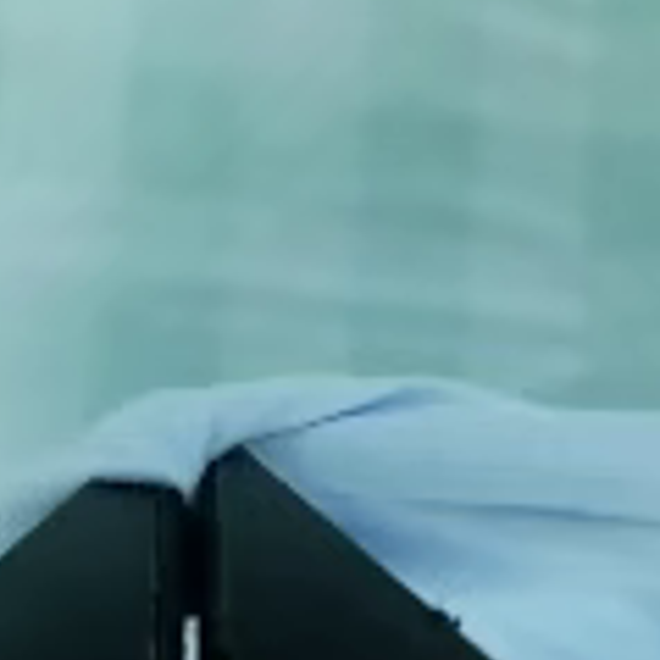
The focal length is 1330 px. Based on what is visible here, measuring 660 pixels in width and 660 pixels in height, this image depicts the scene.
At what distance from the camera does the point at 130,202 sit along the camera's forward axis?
41.2cm

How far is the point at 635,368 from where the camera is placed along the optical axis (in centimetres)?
44.3

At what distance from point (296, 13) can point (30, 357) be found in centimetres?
14.2

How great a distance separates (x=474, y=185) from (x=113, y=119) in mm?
119

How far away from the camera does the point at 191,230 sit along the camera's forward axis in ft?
1.362

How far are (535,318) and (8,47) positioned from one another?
0.622 feet

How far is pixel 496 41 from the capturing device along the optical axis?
44.8cm

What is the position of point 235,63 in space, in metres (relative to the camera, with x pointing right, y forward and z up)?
(-0.030, 0.427, 0.086)

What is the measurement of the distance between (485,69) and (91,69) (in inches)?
5.13

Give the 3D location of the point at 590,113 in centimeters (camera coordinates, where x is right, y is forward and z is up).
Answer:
(8.7, 45.1, 7.2)

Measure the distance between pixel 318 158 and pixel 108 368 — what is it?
9.6 cm

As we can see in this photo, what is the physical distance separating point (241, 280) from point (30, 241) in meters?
0.066

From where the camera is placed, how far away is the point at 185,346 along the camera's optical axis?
410 mm

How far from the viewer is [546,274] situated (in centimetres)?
44.0

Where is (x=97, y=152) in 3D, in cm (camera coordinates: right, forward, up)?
(-7.3, 41.2, 5.6)

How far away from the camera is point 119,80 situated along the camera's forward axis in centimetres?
41.7

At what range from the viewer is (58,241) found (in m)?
0.405

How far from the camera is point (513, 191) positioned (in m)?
0.441
